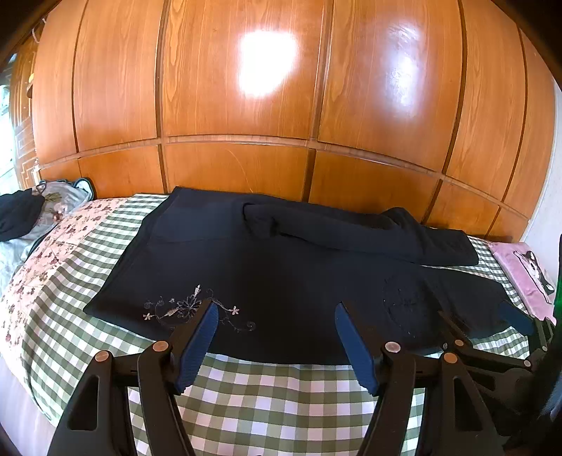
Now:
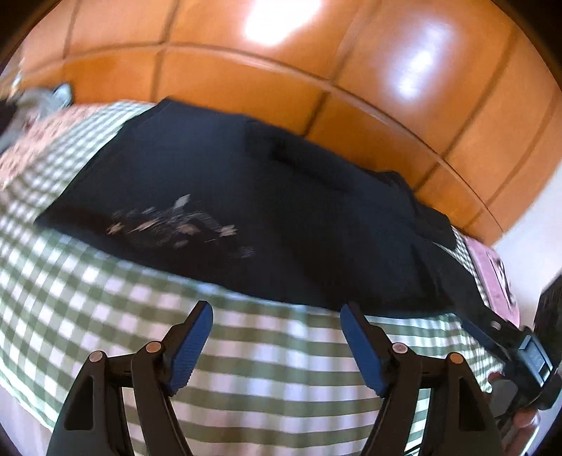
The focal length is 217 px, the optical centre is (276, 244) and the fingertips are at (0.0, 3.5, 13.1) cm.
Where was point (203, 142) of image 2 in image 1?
[210, 232]
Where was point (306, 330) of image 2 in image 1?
[304, 383]
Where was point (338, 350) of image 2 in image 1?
[335, 398]
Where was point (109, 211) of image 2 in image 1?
[142, 302]
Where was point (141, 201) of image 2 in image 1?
[165, 292]
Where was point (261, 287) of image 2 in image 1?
[265, 353]
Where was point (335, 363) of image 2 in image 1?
[333, 409]
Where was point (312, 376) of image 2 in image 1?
[309, 420]
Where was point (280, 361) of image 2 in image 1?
[279, 409]
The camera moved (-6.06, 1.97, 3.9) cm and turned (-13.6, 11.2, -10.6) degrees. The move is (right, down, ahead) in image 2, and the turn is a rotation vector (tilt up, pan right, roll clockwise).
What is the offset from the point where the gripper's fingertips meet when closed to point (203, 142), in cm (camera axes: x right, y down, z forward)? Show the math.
Match in image 1: (210, 232)
Lens distortion: too large to triangulate
Depth ≈ 27.2 cm
Right of the camera ≈ -10.3 cm
Down from the camera ≈ -14.5 cm
From the fingertips = (right, down, depth) - fingertips = (-10.3, -14.5, 27.2) - (0.0, 3.5, 13.1) = (-10.3, -18.0, 14.1) cm
Between the fingers? no
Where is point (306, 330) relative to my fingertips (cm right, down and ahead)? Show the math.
Match in image 1: (304, 383)
Lens distortion: significant, but it mostly cancels in the depth
Without the rotation = (304, 383) rotated by (13.6, -11.2, 10.6) degrees = (242, 318)
Shift in x = 242 - 306 = -64 px
Pixels from centre = 242 - 276 = -34 px
Depth = (focal length · move right - pixels from centre · move ahead) / shift = (217 · (-6.06) - (-34) · 3.9) / (-64) = (-1315.02 - (-132.6)) / (-64) = -1182.42 / (-64) = 18.5 cm
Right of the camera ≈ 2.7 cm
Down from the camera ≈ 7.9 cm
From the fingertips = (right, down, depth) - fingertips = (2.7, 7.9, 18.5) - (0.0, 3.5, 13.1) = (2.7, 4.4, 5.4) cm
Between the fingers? no
